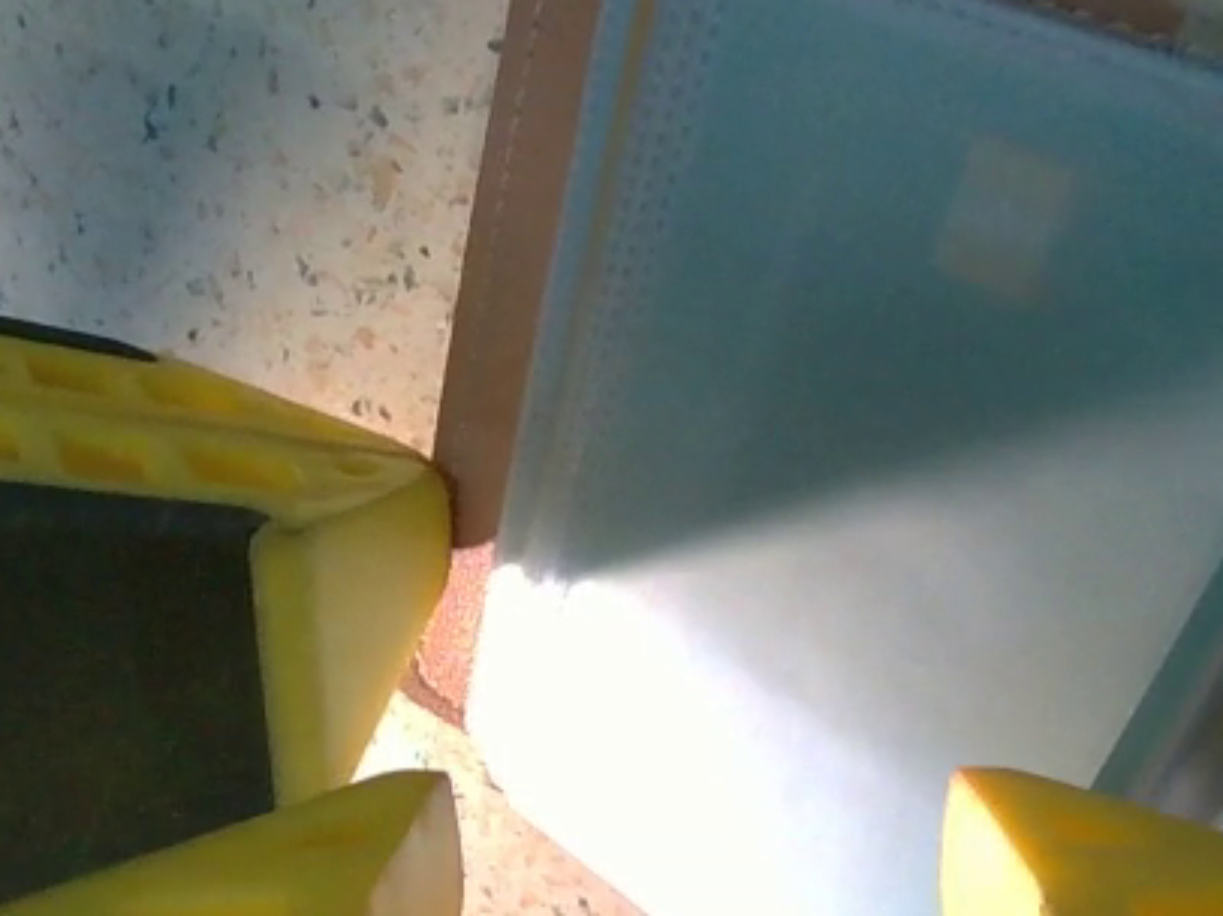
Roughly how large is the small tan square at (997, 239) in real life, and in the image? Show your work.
Physical size ≈ 1.0 cm
Endpoints: (980, 288), (1030, 152)
Size in the image = √((1030 - 980)² + (288 - 152)²) = 145 px
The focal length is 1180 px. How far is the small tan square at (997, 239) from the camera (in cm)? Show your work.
Distance = focal length × physical size / size in the image = 1180 × 1.0 / 145 = 8.1 cm
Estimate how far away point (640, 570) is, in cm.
11.3
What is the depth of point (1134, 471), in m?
0.09
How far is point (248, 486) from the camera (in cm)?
10.8
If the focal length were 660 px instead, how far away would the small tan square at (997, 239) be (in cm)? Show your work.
Distance = focal length × physical size / size in the image = 660 × 1.0 / 145 = 4.6 cm
